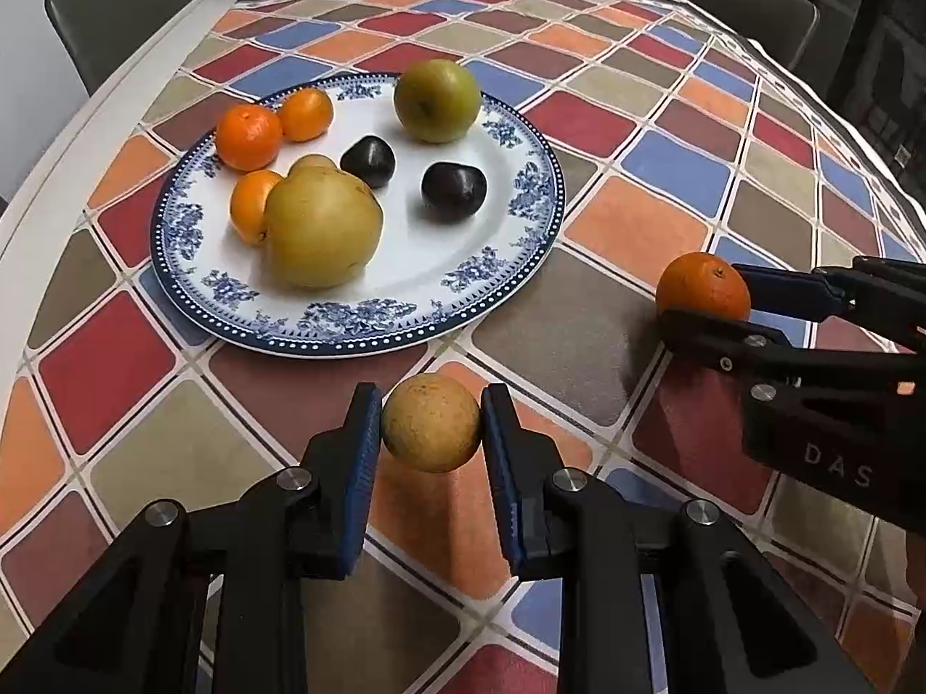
Question: Which sits further from the lens, the small brown fruit @ (431, 424) or the orange @ (703, 288)?
Answer: the orange

Question: gripper aperture needed for the big yellow pear @ (324, 230)?
Answer: 4.7 centimeters

Question: Which is closest to the camera between the checked tablecloth @ (669, 219) and the blue-rimmed plate @ (513, 270)?
Answer: the blue-rimmed plate

Question: Please tell me the depth of the big yellow pear @ (324, 230) as seen from the camera.
Answer: 15.9 centimeters

Question: From where this photo was taken, how far away is the green apple @ (438, 101)?
Answer: 22.3 centimeters

